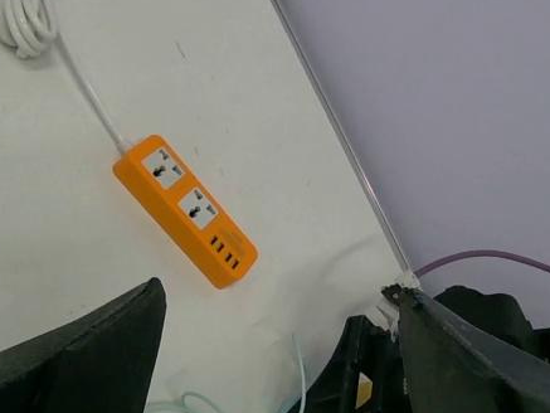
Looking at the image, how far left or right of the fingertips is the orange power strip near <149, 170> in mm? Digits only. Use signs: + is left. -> 135
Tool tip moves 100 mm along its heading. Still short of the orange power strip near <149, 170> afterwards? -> yes
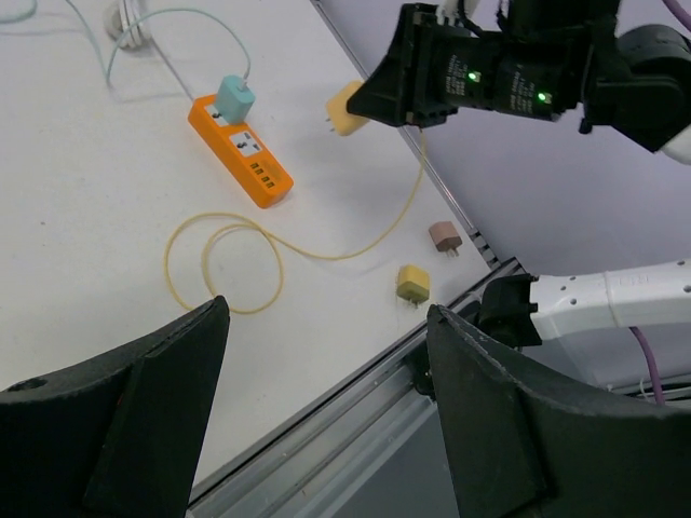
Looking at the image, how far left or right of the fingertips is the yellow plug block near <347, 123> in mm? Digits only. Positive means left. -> -5
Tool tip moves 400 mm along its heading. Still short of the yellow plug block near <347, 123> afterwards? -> no
